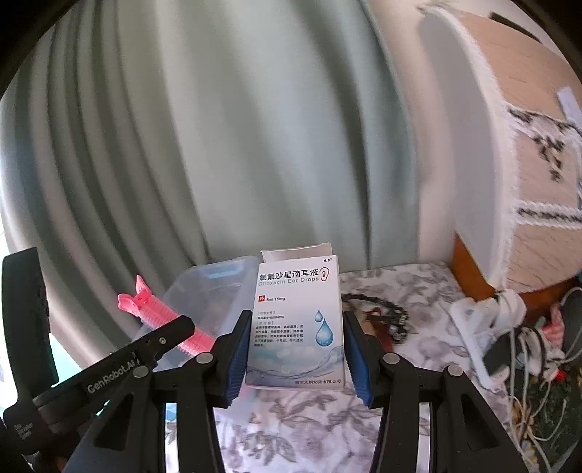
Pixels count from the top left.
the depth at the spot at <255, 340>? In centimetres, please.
About 10.4 cm from the camera.
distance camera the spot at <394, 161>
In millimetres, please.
It's 354 mm away.
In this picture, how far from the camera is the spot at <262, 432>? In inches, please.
It's 10.9 in away.
